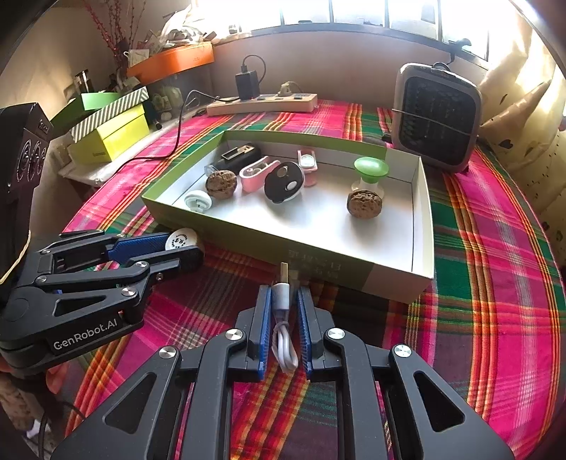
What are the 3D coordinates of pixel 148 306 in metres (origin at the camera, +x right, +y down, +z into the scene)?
(-0.104, 0.054, 0.141)

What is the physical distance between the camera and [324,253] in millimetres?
118

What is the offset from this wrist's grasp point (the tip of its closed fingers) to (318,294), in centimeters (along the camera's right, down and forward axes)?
(2.3, 0.1, 0.9)

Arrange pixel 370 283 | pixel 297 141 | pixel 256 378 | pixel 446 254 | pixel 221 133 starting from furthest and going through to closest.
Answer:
pixel 221 133
pixel 297 141
pixel 446 254
pixel 370 283
pixel 256 378

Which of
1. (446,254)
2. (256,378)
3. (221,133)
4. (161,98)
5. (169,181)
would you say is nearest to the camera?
(256,378)

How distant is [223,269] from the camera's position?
15.9cm

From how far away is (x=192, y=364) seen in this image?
0.213 feet

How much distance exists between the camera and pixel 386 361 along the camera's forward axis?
0.065 m

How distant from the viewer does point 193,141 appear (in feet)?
1.110

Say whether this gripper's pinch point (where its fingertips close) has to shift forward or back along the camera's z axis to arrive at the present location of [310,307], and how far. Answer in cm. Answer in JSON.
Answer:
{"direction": "back", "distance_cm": 3.1}

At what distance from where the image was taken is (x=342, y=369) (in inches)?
2.45

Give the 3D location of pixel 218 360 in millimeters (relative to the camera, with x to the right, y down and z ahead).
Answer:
(-22, 42, 64)

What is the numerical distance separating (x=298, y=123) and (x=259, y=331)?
0.349 m

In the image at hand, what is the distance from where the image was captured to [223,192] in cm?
19.7

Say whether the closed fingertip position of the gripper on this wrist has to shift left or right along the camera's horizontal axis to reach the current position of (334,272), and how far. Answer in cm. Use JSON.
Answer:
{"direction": "right", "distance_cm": 3.1}

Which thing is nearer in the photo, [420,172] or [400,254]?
[400,254]

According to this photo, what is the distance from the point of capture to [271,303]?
4.42 inches

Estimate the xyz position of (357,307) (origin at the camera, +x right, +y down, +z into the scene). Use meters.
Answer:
(0.049, 0.045, 0.129)

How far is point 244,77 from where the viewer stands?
0.376m

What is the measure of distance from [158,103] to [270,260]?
0.655m

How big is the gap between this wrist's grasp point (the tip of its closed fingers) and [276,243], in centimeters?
3.3

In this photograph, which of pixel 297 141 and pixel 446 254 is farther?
pixel 297 141

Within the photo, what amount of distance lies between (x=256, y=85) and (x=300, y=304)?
1.605 ft

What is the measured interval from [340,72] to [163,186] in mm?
511

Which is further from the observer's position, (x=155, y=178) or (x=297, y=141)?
(x=155, y=178)

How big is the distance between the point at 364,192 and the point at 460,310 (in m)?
0.122

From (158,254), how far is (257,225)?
0.089 meters
